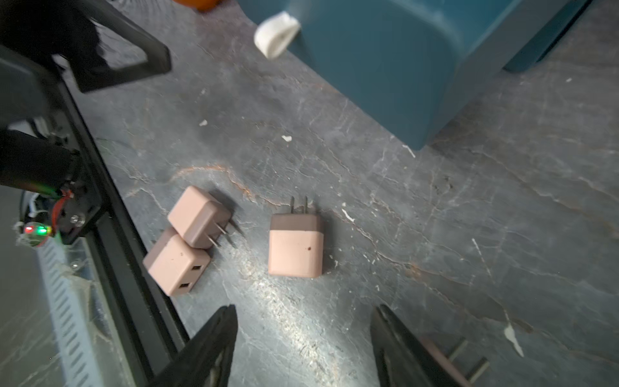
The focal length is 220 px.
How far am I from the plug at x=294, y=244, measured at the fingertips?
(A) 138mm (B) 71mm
B
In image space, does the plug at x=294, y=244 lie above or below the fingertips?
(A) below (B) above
B
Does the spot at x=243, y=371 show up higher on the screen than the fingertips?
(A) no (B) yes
A
